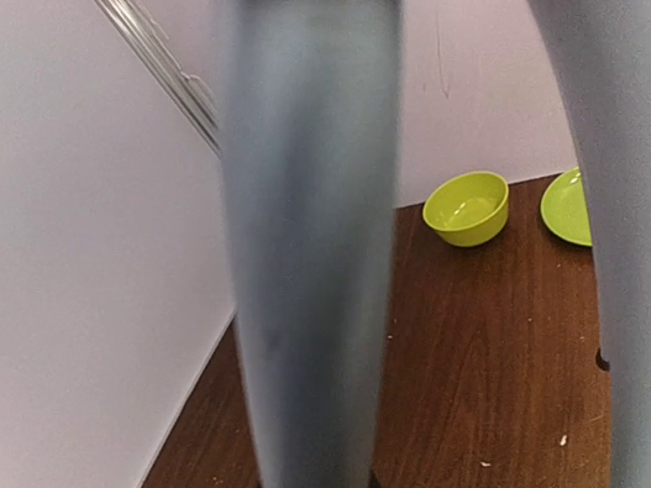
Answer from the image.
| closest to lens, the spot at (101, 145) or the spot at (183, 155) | spot at (101, 145) |
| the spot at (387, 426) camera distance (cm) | 38.0 |
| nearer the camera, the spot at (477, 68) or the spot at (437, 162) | spot at (477, 68) |
